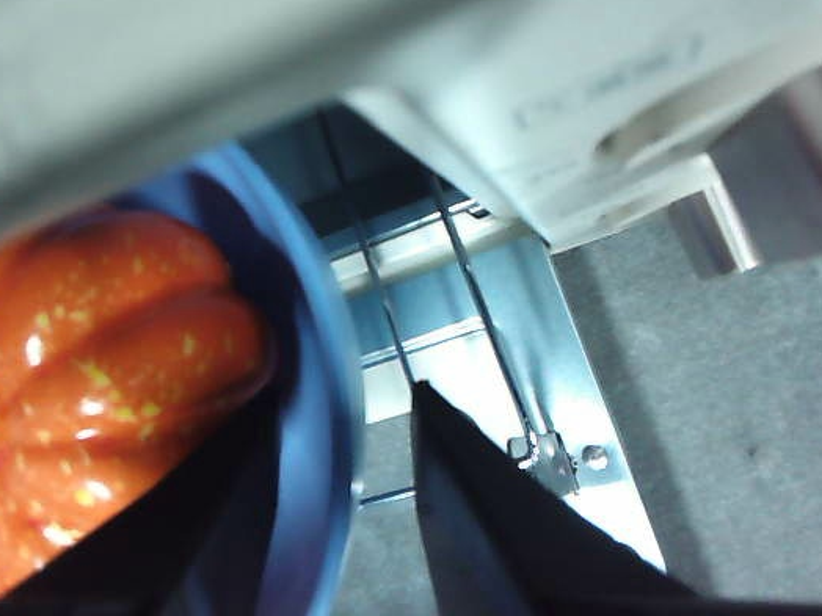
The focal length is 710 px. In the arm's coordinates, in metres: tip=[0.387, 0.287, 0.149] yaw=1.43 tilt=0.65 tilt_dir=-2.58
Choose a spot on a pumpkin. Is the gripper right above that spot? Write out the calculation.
Pumpkin: at (49, 389)
Spot straight below the gripper: (347, 407)
Error right in the image ≈ -0.036 m
Error up in the image ≈ 0.004 m
Image right, in the arm's axes = (cos(yaw), sin(yaw)) = (cos(1.43), sin(1.43)) = (0.140, 0.990)
Image up, in the arm's axes = (-sin(yaw), cos(yaw)) = (-0.990, 0.140)
Move = error right · image right + error up · image up = -0.036 · (0.140, 0.990) + 0.004 · (-0.990, 0.140) = (-0.009, -0.035) m
Target = tip + move = (0.387, 0.287) + (-0.009, -0.035) = (0.378, 0.252) m
Distance to move = √((-0.009)² + (-0.035)²) = 0.036 m
Lined up (within 0.02 m)? 0.036 ≥ 0.02, so no
